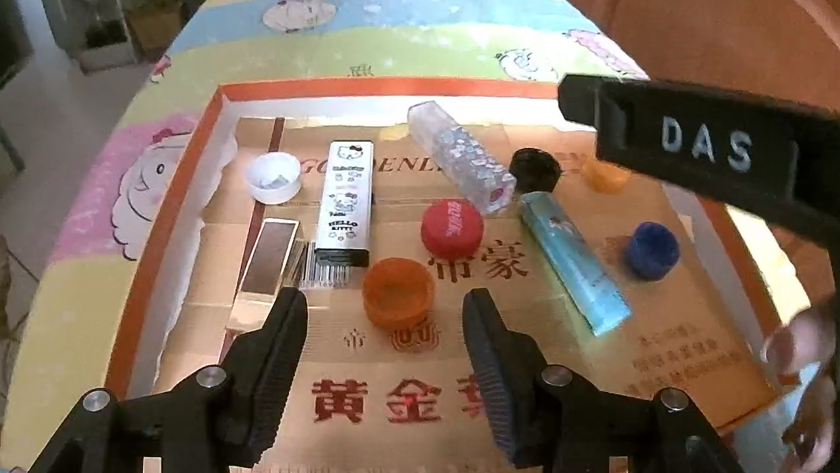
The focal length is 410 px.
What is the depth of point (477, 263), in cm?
18.9
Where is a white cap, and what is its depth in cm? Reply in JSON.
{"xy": [273, 177], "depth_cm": 21.3}
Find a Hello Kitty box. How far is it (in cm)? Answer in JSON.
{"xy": [345, 203], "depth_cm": 19.9}
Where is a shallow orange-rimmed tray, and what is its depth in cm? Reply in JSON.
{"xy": [329, 87], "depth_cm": 24.9}
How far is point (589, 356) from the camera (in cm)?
15.0
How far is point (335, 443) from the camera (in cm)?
12.2
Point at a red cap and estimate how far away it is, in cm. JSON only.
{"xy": [453, 226], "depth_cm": 18.8}
